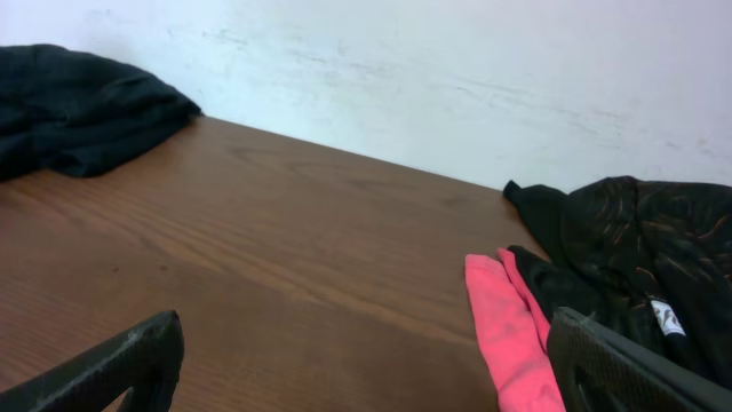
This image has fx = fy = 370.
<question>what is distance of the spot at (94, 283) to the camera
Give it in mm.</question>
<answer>~312mm</answer>
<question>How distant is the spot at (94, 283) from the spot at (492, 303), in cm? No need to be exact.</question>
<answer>~36cm</answer>
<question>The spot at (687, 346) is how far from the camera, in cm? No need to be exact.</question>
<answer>~31cm</answer>
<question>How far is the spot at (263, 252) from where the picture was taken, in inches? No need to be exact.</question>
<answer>~15in</answer>
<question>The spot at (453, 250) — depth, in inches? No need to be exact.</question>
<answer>~17in</answer>
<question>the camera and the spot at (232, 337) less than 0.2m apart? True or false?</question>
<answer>false</answer>
